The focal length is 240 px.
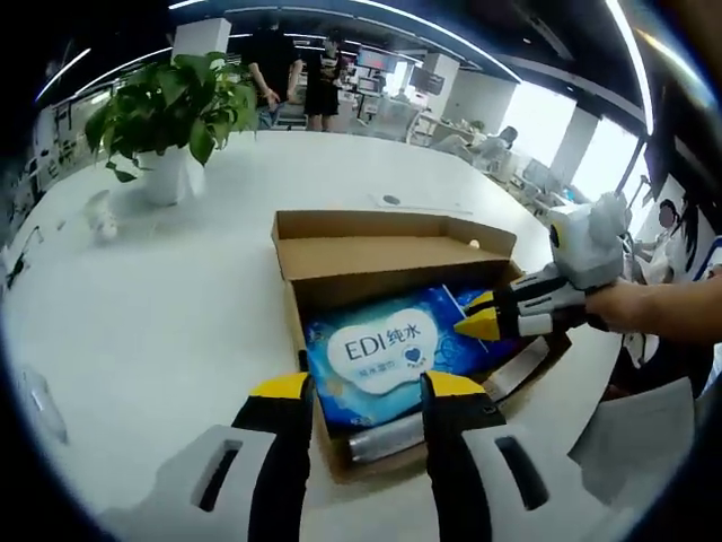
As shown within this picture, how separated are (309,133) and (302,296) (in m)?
0.860

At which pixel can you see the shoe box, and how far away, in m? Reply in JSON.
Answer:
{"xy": [389, 265], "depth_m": 0.232}

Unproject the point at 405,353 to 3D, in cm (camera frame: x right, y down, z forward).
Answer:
(3.4, 8.0, 21.4)

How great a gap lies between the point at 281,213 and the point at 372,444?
288 mm

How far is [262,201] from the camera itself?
16.12 inches

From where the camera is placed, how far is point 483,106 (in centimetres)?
439.7

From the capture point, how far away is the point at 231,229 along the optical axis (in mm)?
335

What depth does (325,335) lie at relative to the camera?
0.217 metres

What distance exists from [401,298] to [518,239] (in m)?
0.519

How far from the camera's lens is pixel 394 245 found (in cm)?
31.9

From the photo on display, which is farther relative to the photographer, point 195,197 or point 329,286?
point 195,197

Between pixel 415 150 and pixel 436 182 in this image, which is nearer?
pixel 436 182

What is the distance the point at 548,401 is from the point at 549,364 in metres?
0.113

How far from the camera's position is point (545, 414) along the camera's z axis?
0.219m

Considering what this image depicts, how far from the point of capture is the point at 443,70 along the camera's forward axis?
4360mm

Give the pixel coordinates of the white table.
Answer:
(147, 305)

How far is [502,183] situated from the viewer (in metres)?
4.017

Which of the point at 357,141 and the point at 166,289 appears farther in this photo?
the point at 357,141

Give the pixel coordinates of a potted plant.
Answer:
[169, 119]

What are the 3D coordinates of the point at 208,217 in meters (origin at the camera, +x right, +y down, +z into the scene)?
(-0.284, -0.092, 0.343)
